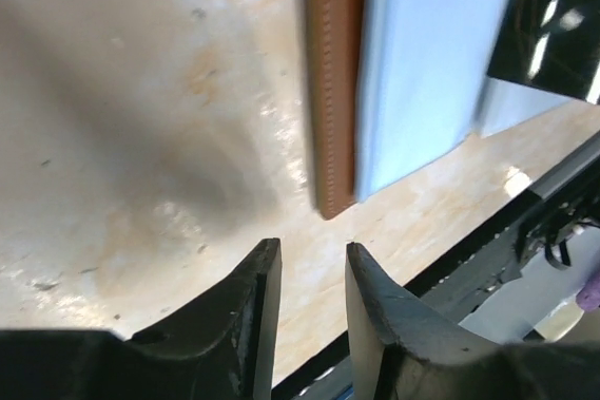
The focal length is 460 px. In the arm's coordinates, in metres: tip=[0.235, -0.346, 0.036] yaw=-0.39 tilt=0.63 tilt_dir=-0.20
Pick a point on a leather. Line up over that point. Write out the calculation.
Leather: pixel (329, 29)
Going straight down, the gripper lands at: (273, 213)
Offset right in the image ≈ 0.016 m
Offset up in the image ≈ 0.067 m
Image right, in the arm's axes = (cos(yaw), sin(yaw)) = (cos(-0.39), sin(-0.39)) = (0.925, -0.380)
Image up, in the arm's axes = (-sin(yaw), cos(yaw)) = (0.380, 0.925)
Move = offset right × image right + offset up × image up = 0.016 × (0.925, -0.380) + 0.067 × (0.380, 0.925) = (0.040, 0.056) m
Target = tip + move = (0.235, -0.346) + (0.040, 0.056) = (0.275, -0.290) m
Distance to move = √(0.040² + 0.056²) = 0.069 m
Lined up already (within 0.02 m)? 0.069 ≥ 0.02, so no
